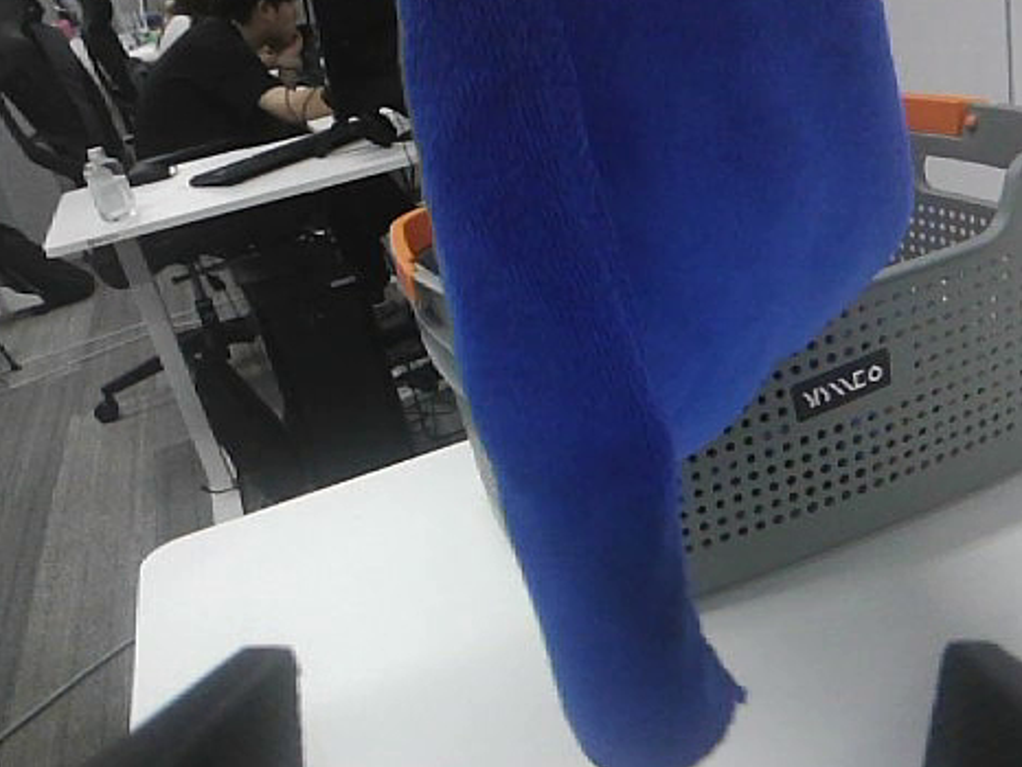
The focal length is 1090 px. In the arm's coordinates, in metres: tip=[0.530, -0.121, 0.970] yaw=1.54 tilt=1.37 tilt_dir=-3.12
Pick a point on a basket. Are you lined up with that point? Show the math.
Basket: at (944, 388)
Where the gripper would land if it went straight down: below the picture
Offset right in the picture ~ 0.121 m
Offset up in the picture ~ 0.352 m
Picture right, in the arm's axes = (cos(yaw), sin(yaw)) = (cos(1.54), sin(1.54)) = (0.031, 1.000)
Picture up, in the arm's axes = (-sin(yaw), cos(yaw)) = (-1.000, 0.031)
Move = offset right * picture right + offset up * picture up = 0.121 * (0.031, 1.000) + 0.352 * (-1.000, 0.031) = (-0.348, 0.132) m
Target = tip + move = (0.530, -0.121) + (-0.348, 0.132) = (0.182, 0.011) m
Length of the move = sqrt((-0.348)**2 + 0.132**2) = 0.372 m
Lined up (within 0.02 m)? 0.372 >= 0.02, so no
